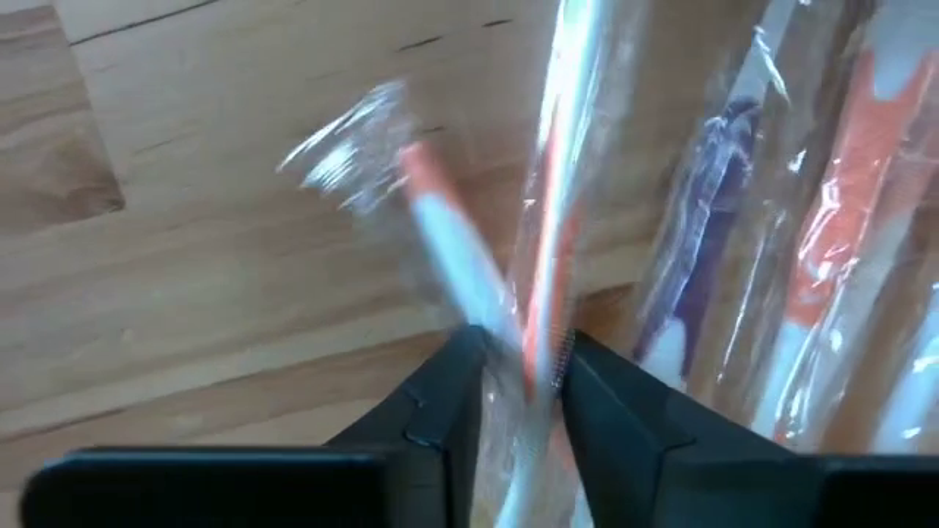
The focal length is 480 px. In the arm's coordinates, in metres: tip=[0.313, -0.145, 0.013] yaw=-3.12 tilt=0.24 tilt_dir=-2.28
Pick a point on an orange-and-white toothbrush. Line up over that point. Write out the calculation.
Orange-and-white toothbrush: pixel (550, 220)
Spot straight below the gripper: (516, 350)
Error right in the picture ~ 0.006 m
Error up in the picture ~ 0.030 m
Picture right, in the arm's axes = (cos(yaw), sin(yaw)) = (cos(-3.12), sin(-3.12)) = (-1.000, -0.022)
Picture up, in the arm's axes = (-sin(yaw), cos(yaw)) = (0.022, -1.000)
Move = error right * picture right + error up * picture up = 0.006 * (-1.000, -0.022) + 0.030 * (0.022, -1.000) = (-0.005, -0.030) m
Goal = tip + move = (0.313, -0.145) + (-0.005, -0.030) = (0.308, -0.175) m
Length of the move = sqrt((-0.005)**2 + (-0.030)**2) = 0.030 m
Lined up before the move (within 0.02 m)? 0.030 >= 0.02, so no
